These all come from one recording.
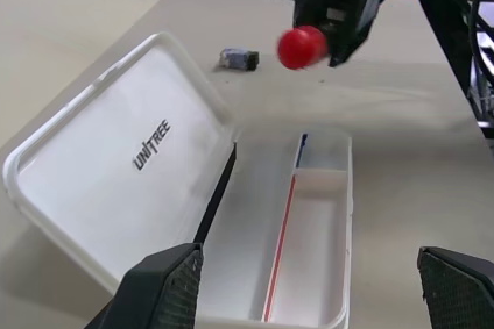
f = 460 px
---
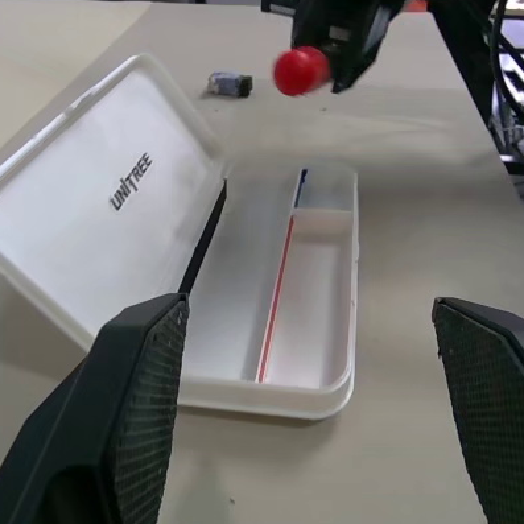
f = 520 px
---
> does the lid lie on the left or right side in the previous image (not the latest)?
left
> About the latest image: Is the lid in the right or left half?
left
